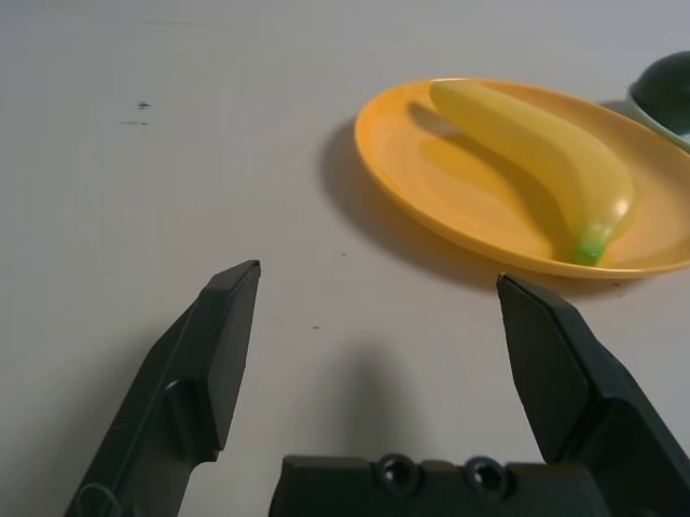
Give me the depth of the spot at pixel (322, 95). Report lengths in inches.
10.7

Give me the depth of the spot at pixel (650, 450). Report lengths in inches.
2.8

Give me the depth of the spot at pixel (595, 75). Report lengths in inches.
12.1

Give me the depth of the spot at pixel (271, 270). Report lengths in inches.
6.7

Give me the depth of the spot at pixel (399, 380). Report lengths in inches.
5.5

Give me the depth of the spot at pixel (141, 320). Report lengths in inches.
5.9

